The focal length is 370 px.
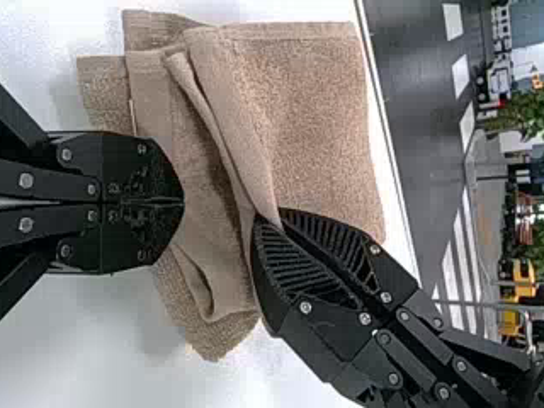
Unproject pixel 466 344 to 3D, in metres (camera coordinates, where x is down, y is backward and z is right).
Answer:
(0.063, -0.158, 0.087)

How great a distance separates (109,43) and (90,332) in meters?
0.14

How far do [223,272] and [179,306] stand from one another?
3.0 cm

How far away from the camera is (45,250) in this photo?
0.13 m

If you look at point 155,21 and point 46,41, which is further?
point 155,21

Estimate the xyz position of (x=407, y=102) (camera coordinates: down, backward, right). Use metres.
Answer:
(-0.910, -3.212, 1.216)

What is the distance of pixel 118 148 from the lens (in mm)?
148

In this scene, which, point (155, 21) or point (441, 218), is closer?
point (155, 21)

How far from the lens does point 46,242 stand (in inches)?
5.00

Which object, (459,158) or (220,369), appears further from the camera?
(459,158)

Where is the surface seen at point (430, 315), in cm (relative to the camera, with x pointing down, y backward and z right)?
(5.1, -16.4, 7.3)

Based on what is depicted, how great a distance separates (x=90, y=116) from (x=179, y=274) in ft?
0.30

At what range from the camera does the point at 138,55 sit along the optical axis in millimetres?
180

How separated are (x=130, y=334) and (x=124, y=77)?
127 mm

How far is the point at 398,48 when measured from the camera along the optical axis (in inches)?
123.18

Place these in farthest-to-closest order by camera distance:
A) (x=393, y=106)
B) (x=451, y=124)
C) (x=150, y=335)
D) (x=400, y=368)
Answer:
(x=451, y=124), (x=393, y=106), (x=150, y=335), (x=400, y=368)

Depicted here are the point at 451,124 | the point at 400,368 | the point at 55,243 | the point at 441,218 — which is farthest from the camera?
the point at 451,124

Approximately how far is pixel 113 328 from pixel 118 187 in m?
0.08

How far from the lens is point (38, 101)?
160 mm

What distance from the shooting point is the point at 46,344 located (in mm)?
161

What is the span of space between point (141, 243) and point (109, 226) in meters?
0.02

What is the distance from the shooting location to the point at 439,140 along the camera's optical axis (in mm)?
4021

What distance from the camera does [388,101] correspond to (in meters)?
2.85
